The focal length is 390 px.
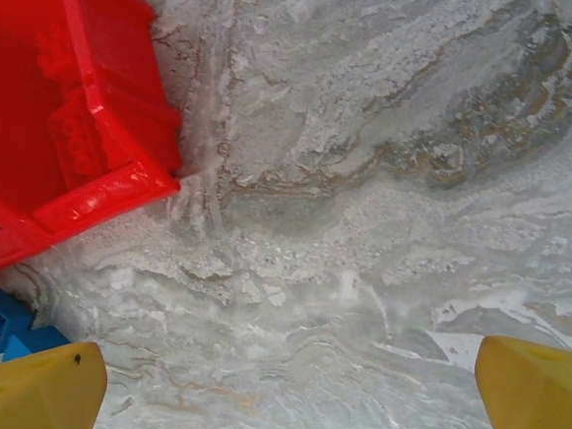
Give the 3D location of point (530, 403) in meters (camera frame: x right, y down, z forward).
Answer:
(0.048, 0.037, 0.075)

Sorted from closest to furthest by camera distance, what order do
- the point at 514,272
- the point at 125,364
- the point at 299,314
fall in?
1. the point at 514,272
2. the point at 299,314
3. the point at 125,364

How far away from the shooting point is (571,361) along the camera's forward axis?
2.96 inches

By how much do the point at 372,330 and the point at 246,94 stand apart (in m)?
0.167

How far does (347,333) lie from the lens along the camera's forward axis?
21.9 cm

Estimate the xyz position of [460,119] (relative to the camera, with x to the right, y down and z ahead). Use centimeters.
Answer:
(9.3, -5.1, 20.4)

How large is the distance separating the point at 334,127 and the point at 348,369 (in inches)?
5.56

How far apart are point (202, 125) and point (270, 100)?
2.08 inches

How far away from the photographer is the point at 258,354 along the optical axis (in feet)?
0.785

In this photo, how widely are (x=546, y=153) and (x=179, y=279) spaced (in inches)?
9.04

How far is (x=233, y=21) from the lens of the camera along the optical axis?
0.263m

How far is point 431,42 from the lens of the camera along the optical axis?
0.212m

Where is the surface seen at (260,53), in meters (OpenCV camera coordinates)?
(-0.017, -0.107, 0.253)

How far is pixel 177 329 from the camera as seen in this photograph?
0.864ft

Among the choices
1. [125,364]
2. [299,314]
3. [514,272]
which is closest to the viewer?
[514,272]

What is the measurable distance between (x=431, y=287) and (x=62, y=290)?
0.279m

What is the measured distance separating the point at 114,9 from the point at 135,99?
74 mm

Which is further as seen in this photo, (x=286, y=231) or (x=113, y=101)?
(x=286, y=231)

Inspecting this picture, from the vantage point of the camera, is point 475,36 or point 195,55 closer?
point 475,36

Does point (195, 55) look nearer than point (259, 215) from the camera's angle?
No

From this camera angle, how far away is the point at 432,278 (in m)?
0.204

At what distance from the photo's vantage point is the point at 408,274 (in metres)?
0.209

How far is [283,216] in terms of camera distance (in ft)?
0.785
